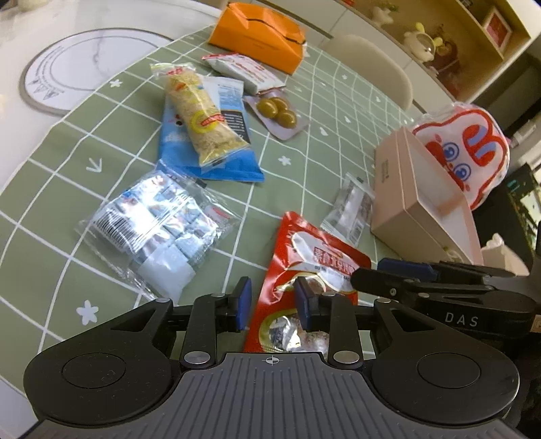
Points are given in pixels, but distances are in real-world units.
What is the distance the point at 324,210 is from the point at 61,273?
22.4 centimetres

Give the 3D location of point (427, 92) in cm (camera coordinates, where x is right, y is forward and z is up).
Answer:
(84.2, 103.6, 70.6)

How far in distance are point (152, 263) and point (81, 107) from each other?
0.544 ft

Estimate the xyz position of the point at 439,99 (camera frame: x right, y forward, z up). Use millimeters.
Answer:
(928, 1040, 683)

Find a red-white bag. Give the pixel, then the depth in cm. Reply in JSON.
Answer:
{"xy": [470, 152], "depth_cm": 34.8}

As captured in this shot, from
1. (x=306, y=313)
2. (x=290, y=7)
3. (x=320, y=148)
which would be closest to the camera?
(x=306, y=313)

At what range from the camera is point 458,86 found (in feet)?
3.321

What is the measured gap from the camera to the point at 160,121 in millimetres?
197

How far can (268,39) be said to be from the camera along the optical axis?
312mm

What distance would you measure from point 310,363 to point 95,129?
8.57 inches

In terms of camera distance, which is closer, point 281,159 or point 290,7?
point 281,159

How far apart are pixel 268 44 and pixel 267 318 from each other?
0.375 meters

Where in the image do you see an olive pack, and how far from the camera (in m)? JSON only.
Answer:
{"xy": [280, 111], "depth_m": 0.274}

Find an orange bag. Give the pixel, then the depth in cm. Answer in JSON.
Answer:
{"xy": [260, 34], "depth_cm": 30.3}

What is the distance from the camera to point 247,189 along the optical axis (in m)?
0.207

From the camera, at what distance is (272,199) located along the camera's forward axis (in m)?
0.215

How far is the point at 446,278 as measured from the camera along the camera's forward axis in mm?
182

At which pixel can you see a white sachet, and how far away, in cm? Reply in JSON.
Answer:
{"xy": [246, 69], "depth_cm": 28.3}

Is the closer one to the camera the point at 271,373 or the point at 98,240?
the point at 271,373

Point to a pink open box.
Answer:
(416, 188)

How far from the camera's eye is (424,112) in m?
1.133

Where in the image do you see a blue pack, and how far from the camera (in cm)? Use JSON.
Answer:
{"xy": [178, 147], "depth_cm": 18.3}

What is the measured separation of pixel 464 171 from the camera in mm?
368
